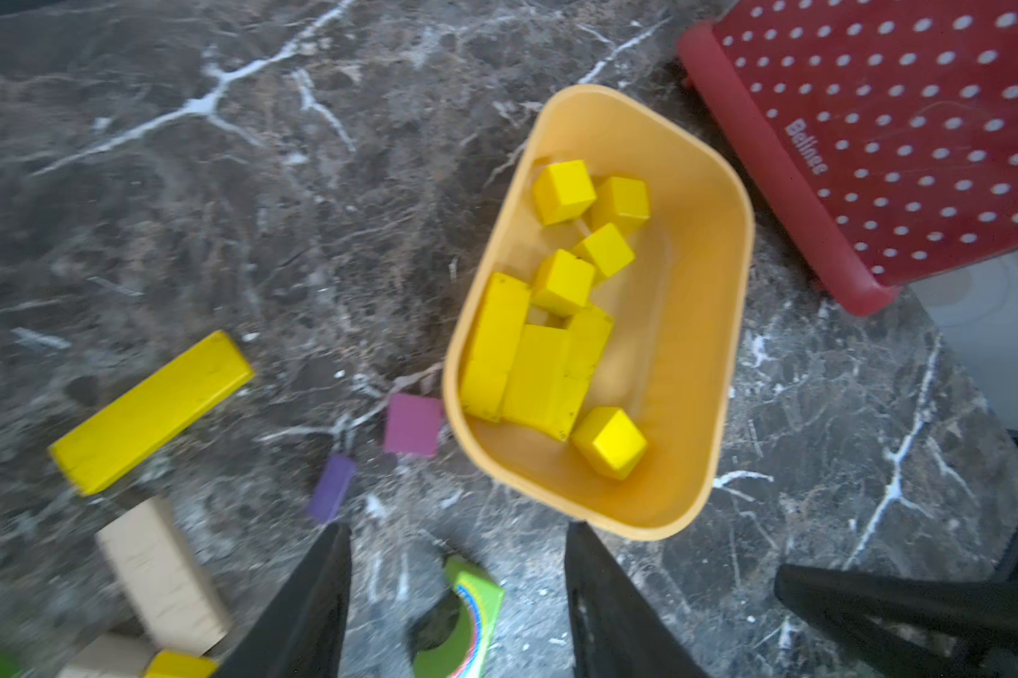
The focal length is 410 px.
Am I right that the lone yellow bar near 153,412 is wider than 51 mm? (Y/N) N
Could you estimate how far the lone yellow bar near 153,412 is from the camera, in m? 0.21
